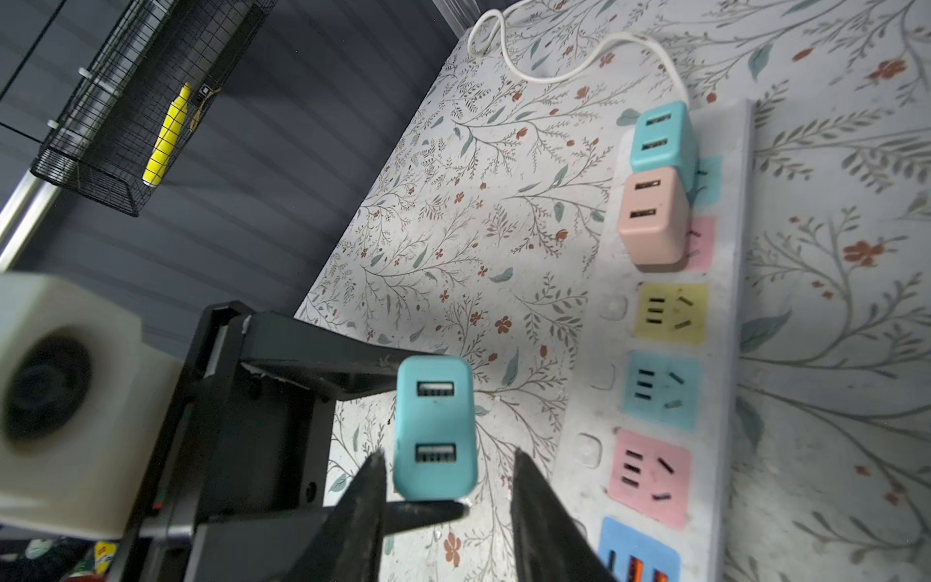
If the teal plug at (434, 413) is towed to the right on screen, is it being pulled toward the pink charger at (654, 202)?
yes

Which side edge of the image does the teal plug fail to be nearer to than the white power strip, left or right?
right

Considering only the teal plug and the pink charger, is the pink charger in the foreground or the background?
the background

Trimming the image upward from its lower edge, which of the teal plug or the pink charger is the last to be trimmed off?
the pink charger

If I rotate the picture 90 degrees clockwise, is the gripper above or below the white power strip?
above

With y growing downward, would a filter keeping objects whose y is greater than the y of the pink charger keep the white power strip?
yes

